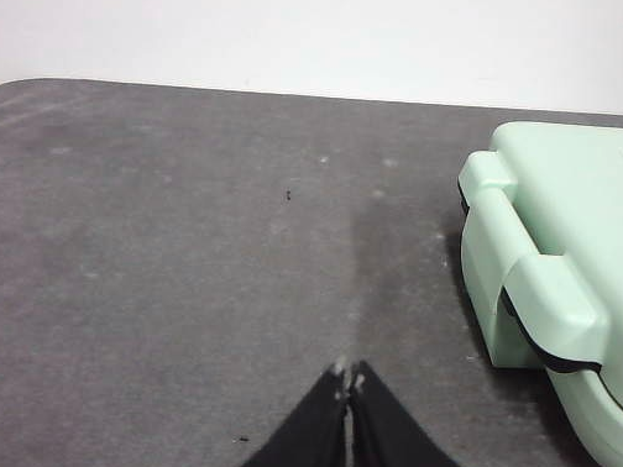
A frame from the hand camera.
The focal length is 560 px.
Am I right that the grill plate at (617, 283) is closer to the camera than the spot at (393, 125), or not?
Yes.
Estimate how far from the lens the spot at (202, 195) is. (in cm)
The depth is 45.5cm.
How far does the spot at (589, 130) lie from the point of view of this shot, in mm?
I'd say 374mm.
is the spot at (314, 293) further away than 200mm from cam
Yes.
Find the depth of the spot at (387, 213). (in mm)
444mm.
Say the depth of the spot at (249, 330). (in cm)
Looks like 31.7cm.
